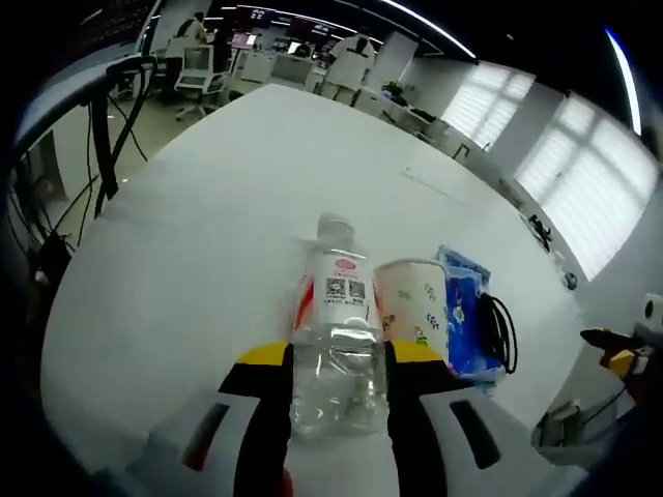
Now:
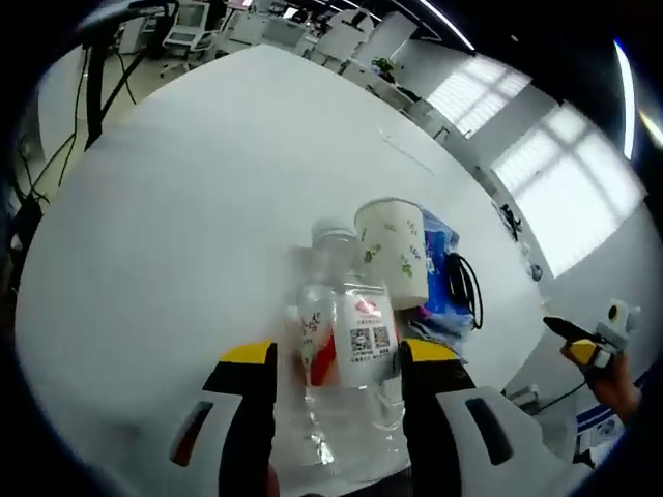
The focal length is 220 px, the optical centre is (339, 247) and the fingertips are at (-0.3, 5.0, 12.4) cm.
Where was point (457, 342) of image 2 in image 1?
[489, 387]
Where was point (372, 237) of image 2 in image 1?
[387, 305]
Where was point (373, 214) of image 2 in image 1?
[388, 279]
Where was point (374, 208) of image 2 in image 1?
[389, 272]
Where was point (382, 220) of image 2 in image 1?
[397, 286]
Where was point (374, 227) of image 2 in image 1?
[389, 294]
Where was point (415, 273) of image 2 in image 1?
[432, 344]
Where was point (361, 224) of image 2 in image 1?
[378, 286]
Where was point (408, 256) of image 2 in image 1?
[424, 327]
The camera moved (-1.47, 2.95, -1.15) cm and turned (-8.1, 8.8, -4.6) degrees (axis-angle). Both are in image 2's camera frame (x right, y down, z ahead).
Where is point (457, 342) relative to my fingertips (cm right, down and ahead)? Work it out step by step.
In image 1: (489, 387)
Lens distortion: too large to triangulate
Estimated depth ≈ 21.7 cm
Right of the camera ≈ 14.1 cm
Down from the camera ≈ 11.3 cm
Offset = (right, down, depth) − fingertips = (14.1, 11.3, 21.7) − (-0.3, 5.0, 12.4) = (14.4, 6.3, 9.3) cm
Would the fingertips close on that exact spot? no
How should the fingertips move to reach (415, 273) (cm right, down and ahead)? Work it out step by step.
In image 1: (432, 344)
Lens distortion: too large to triangulate
Estimated depth ≈ 15.5 cm
Right of the camera ≈ 5.7 cm
Down from the camera ≈ 2.0 cm
Offset = (right, down, depth) − fingertips = (5.7, 2.0, 15.5) − (-0.3, 5.0, 12.4) = (6.0, -3.0, 3.1) cm
Would the fingertips close on that exact spot? no
